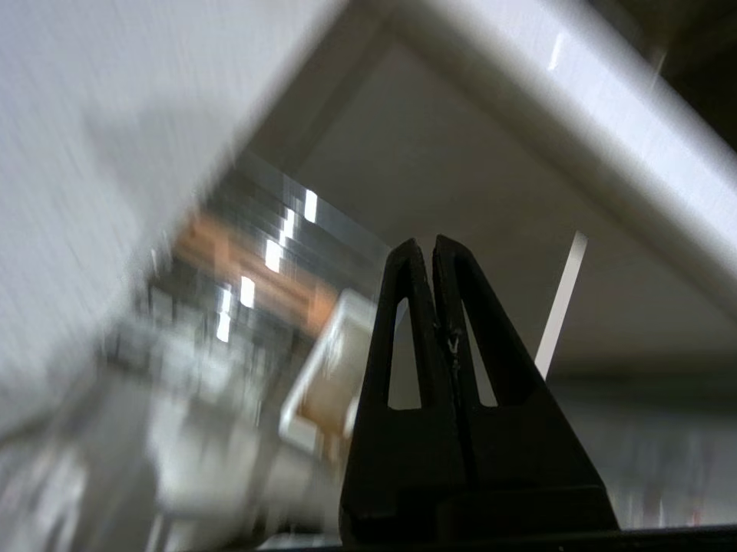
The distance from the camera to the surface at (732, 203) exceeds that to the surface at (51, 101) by 23.1 cm.
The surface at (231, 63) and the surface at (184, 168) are 6.9 cm apart.
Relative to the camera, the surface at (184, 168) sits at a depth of 26.6 cm.
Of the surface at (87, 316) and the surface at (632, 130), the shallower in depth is the surface at (87, 316).
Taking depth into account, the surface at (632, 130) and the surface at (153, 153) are 39.1 cm apart.
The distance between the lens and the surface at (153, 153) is 26.2 cm.
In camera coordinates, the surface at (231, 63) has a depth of 28.6 cm.
